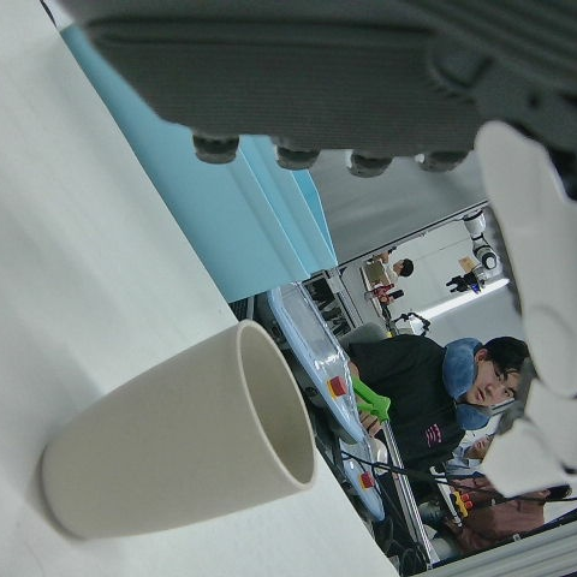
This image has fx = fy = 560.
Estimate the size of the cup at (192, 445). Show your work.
Actual size ≈ 12.3 cm
Opposite edges: (54, 515), (298, 393)
Size in the image = √((298 - 54)² + (515 - 393)²) = 273 px
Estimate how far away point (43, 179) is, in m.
0.343
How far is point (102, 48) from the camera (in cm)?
7.9
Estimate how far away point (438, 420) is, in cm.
187.9
